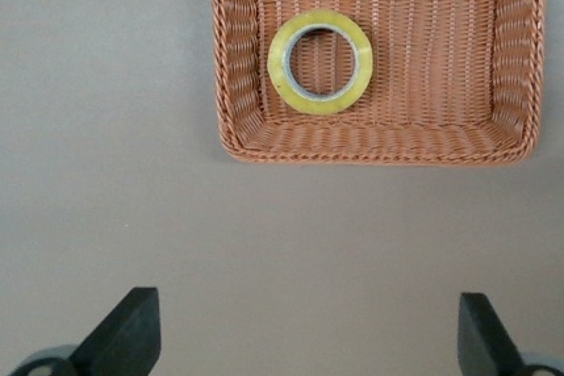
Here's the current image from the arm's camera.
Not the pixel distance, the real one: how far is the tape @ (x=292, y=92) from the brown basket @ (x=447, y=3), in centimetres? Approx. 20.5 centimetres
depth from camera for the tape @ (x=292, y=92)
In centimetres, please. Approx. 57.6 centimetres
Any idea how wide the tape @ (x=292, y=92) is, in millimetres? Approx. 116 millimetres
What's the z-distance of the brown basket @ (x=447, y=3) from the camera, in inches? Approx. 23.0 inches
